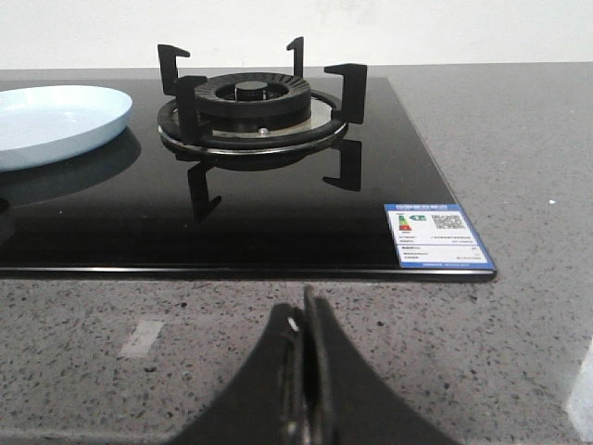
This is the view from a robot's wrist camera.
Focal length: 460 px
[INFO] the blue energy label at column 435, row 235/the spot at pixel column 98, row 120 closer to camera: blue energy label at column 435, row 235
[INFO] 3D dist the spot at pixel column 497, row 374 to the blue energy label at column 435, row 235 (mm): 90
[INFO] sensor-to-spot at pixel column 507, row 263 distance (mm): 244
[INFO] closer to viewer the spot at pixel column 545, row 376 vs the spot at pixel column 487, row 44: spot at pixel column 545, row 376
